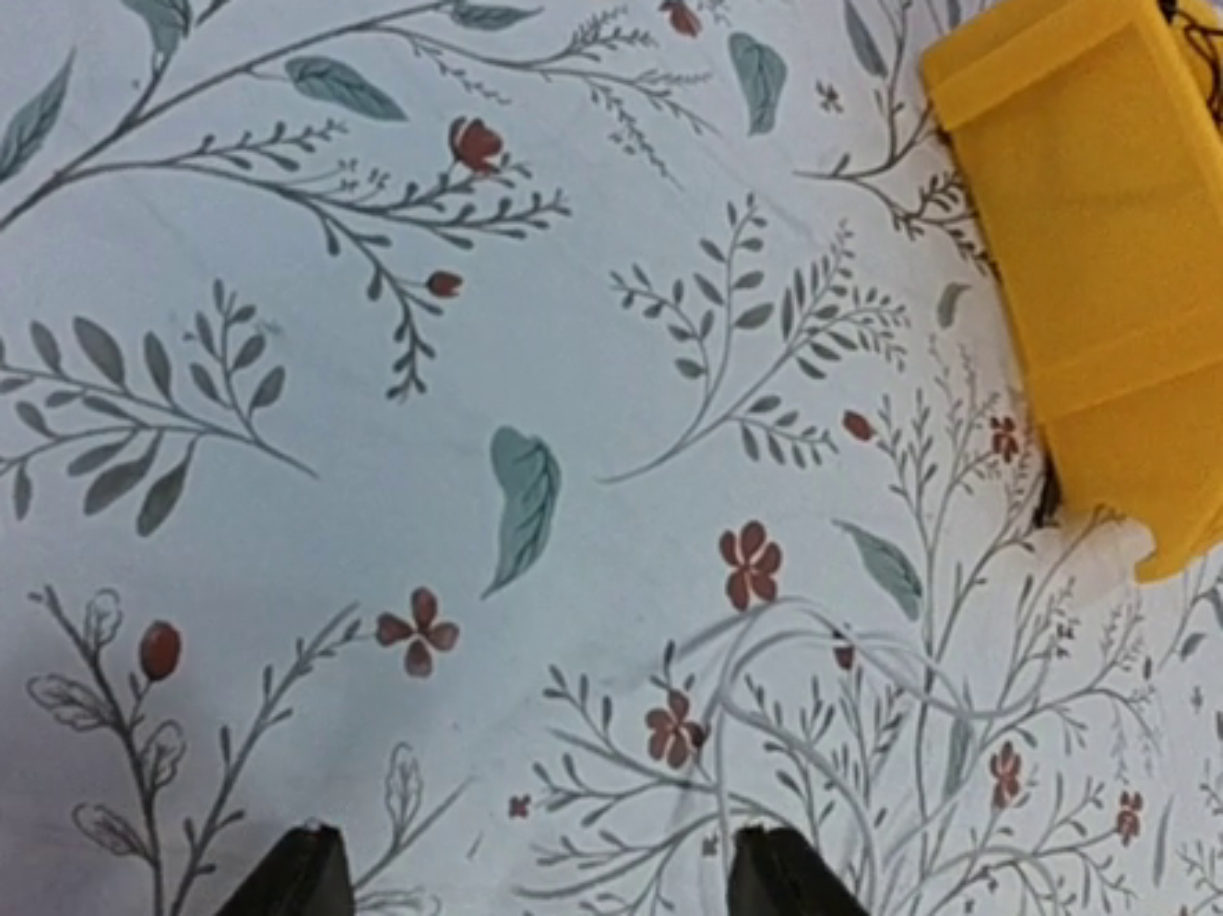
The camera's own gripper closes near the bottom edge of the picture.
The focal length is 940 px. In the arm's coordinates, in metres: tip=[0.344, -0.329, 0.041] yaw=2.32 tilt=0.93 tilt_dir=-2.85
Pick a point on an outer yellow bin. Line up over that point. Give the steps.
Outer yellow bin: at (1160, 363)
Going straight down, the gripper lands at: (403, 833)
Offset right in the picture ≈ 0.171 m
Offset up in the picture ≈ 0.093 m
Picture right, in the arm's axes = (cos(yaw), sin(yaw)) = (cos(2.32), sin(2.32)) = (-0.681, 0.732)
Picture up, in the arm's axes = (-sin(yaw), cos(yaw)) = (-0.732, -0.681)
Move = offset right × picture right + offset up × picture up = 0.171 × (-0.681, 0.732) + 0.093 × (-0.732, -0.681) = (-0.185, 0.062) m
Target = tip + move = (0.344, -0.329) + (-0.185, 0.062) = (0.159, -0.267) m
Length of the move = √((-0.185)² + 0.062²) = 0.195 m
Lined up already (within 0.02 m)? 0.195 ≥ 0.02, so no
